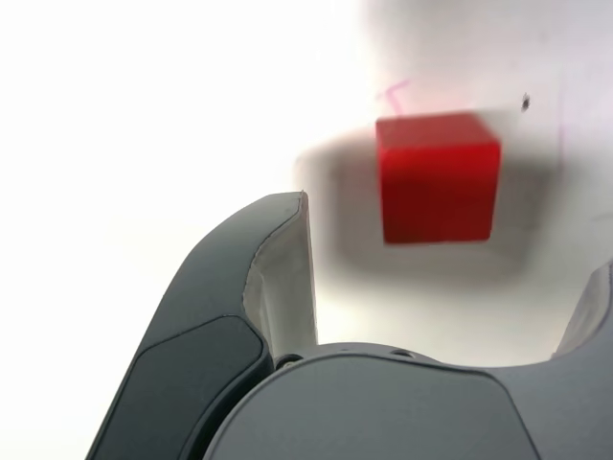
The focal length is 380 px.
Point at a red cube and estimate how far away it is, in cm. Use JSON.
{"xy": [439, 160], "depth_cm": 12.9}
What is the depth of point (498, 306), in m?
0.206
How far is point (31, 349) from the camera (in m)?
0.287
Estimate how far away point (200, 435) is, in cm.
5.7
